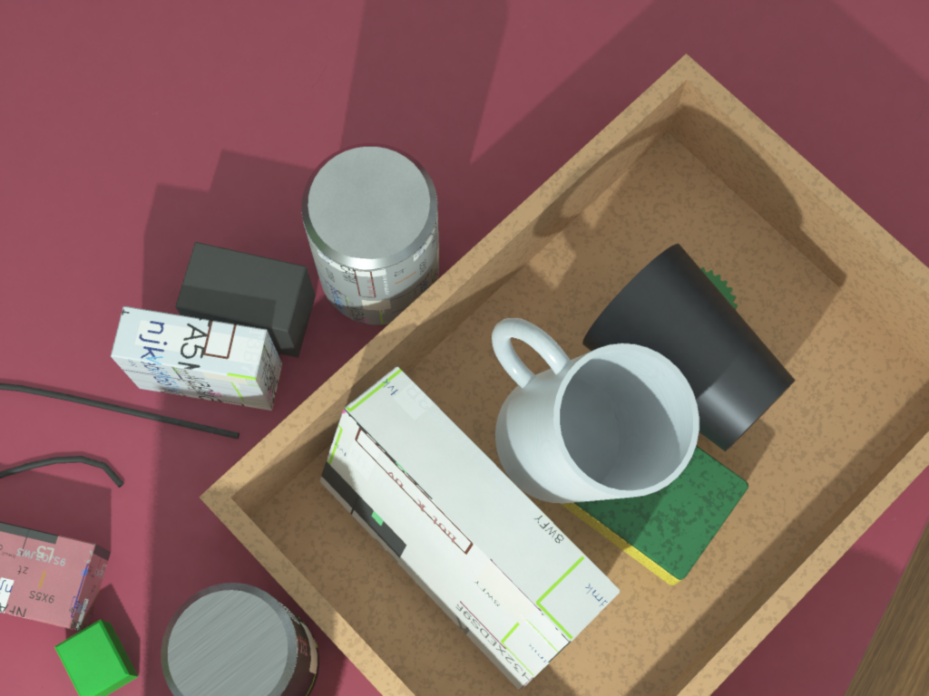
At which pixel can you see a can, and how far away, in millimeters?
(372, 230), 721 millimeters

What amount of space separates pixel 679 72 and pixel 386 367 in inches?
9.64

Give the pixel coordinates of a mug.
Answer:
[601, 420]

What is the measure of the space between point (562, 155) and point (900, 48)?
0.236 meters

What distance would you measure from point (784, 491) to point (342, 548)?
0.262 meters

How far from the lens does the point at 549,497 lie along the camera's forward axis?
726 millimetres

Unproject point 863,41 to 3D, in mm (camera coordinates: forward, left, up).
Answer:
(879, -261, 201)

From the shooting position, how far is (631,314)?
72.5cm

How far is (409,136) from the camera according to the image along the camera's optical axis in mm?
857

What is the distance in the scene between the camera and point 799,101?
0.866 meters

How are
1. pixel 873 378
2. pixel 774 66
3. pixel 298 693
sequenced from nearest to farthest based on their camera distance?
1. pixel 298 693
2. pixel 873 378
3. pixel 774 66

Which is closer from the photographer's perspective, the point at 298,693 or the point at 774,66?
the point at 298,693

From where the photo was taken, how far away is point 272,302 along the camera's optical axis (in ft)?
2.512

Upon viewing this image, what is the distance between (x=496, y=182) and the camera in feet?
2.783

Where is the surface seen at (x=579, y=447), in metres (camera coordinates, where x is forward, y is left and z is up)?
(0.752, -0.064, -0.056)

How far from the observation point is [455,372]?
2.657 ft

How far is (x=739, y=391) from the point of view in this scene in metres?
0.717

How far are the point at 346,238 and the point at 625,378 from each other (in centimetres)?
16.7

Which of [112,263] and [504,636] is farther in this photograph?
[112,263]
